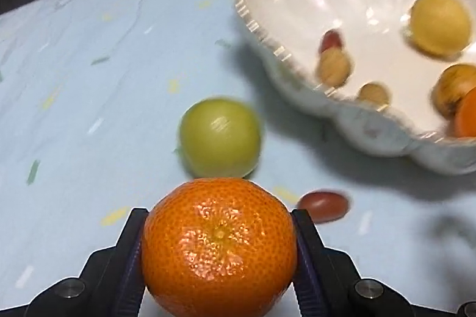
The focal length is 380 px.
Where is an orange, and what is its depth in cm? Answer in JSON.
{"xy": [218, 243], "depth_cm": 9.1}
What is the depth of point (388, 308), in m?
0.067
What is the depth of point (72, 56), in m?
0.299
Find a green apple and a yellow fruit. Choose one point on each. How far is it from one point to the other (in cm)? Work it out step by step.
Green apple: pixel (218, 130), depth ≈ 19.6 cm
Yellow fruit: pixel (438, 17), depth ≈ 26.8 cm
Gap across the image ≈ 20.7 cm
Depth gap = 26.8 - 19.6 = 7.2 cm
Straight-line distance = √(gap across the image² + depth gap²) = √(20.7² + 7.2²) = 21.9 cm
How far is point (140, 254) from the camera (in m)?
0.097
